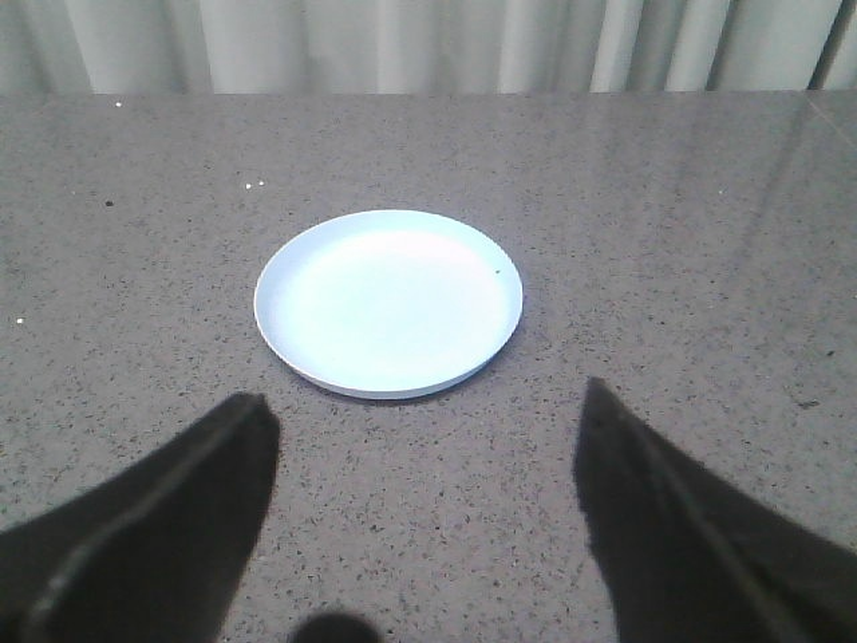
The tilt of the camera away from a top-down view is 45 degrees.
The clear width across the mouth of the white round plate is 17.3 cm.
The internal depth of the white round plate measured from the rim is 1.9 cm.
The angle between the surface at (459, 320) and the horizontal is 2 degrees.
